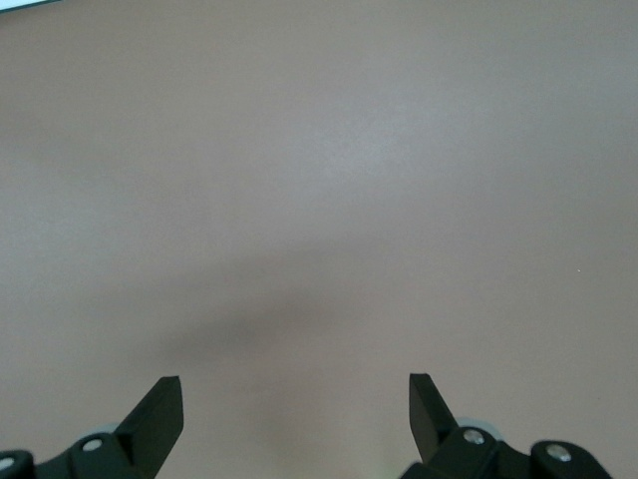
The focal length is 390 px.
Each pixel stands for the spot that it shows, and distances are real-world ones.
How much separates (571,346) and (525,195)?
27.3 cm

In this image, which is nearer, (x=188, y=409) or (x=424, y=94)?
(x=424, y=94)

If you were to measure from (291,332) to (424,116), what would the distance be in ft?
1.345

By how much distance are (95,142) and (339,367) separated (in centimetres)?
54.1

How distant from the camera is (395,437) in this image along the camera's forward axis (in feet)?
2.197

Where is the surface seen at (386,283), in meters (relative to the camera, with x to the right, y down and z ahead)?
(0.106, 0.070, 0.635)

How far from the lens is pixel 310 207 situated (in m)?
0.621

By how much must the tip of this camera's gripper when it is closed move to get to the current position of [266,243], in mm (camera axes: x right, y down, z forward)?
(-78, -55, 465)

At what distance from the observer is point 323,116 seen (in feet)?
1.980

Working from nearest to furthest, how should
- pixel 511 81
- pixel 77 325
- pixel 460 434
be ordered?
1. pixel 460 434
2. pixel 511 81
3. pixel 77 325

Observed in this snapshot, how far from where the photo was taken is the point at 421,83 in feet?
1.958

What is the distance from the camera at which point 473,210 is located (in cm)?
62.1

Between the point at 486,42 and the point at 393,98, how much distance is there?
0.166m

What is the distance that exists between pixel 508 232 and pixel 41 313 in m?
0.788

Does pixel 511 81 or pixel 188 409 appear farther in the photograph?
pixel 188 409

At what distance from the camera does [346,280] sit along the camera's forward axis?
63.5cm

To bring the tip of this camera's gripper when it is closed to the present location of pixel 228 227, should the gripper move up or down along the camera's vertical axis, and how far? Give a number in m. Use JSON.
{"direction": "up", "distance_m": 0.083}

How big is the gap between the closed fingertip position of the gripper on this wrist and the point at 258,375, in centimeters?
52.9

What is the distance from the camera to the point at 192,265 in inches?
24.91

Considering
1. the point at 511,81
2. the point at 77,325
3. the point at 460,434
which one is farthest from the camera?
the point at 77,325

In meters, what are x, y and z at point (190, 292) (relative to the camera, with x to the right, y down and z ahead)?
(-0.216, 0.086, 0.638)

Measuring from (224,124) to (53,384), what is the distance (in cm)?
53.2

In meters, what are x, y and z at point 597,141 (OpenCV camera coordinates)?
(0.438, -0.158, 0.606)

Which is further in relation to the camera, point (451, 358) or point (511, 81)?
point (451, 358)

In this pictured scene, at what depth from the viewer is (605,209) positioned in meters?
0.619

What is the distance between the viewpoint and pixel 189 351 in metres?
0.650

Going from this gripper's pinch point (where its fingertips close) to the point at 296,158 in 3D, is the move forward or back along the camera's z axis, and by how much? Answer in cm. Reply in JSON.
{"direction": "forward", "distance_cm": 44.8}
